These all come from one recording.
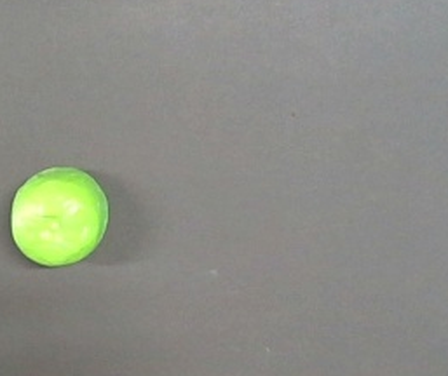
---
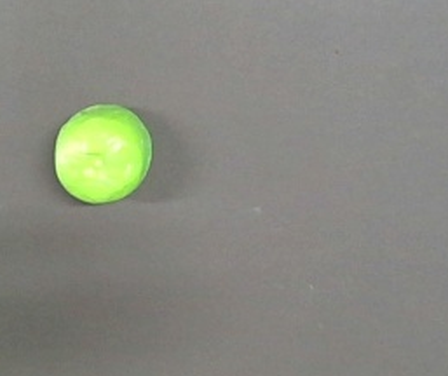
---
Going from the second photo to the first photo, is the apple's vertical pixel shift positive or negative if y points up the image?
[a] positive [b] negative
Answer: b
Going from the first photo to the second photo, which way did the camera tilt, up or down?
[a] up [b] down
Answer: b
